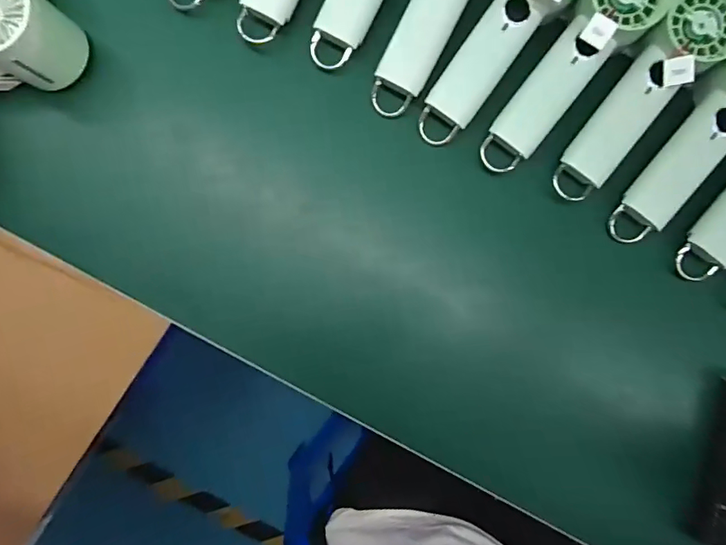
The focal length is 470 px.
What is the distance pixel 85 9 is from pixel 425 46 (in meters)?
0.304

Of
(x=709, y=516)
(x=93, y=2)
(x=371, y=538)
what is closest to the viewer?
(x=709, y=516)

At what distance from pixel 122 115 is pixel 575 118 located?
0.406m

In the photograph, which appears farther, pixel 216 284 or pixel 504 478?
pixel 216 284

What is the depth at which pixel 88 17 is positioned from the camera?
0.421 m

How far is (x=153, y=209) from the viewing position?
48.6cm

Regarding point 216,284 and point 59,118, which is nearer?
point 59,118

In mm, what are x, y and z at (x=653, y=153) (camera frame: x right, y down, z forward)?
(250, -102, 390)

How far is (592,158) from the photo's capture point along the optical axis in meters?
0.390

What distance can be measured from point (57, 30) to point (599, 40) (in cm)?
43.1

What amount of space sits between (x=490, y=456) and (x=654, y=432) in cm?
15.5

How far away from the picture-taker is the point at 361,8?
1.283 ft

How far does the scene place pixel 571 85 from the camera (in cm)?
38.3

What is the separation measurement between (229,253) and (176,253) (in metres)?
0.054

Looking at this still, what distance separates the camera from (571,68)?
375 mm

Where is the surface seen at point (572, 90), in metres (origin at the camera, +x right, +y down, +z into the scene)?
(0.176, -0.154, 0.385)

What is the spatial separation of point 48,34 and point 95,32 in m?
0.051

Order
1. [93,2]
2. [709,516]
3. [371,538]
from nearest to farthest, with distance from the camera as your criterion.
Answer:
[709,516] → [93,2] → [371,538]

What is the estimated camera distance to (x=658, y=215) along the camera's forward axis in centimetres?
38.3

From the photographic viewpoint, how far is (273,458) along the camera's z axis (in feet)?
3.416

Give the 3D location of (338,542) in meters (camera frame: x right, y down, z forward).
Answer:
(-0.025, 0.283, 0.502)

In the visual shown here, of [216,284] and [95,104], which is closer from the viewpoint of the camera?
[95,104]

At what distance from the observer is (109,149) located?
44.6 cm
